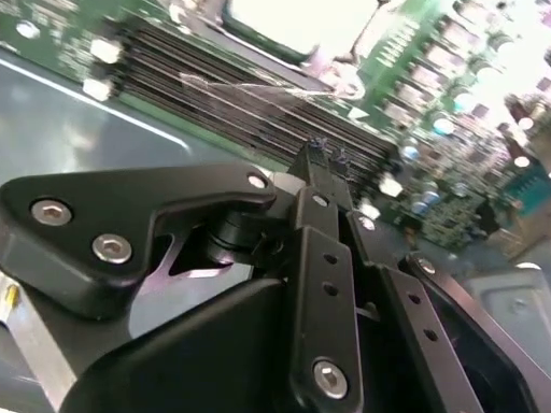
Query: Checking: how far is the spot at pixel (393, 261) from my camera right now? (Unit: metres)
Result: Approx. 0.111 metres
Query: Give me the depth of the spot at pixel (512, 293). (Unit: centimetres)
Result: Approx. 19.5 centimetres
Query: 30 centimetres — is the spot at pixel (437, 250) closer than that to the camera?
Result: Yes
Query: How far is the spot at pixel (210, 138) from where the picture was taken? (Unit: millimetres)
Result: Approx. 224 millimetres
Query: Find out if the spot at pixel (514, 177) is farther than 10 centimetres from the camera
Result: Yes
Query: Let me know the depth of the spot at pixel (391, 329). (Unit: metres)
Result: Approx. 0.085 metres
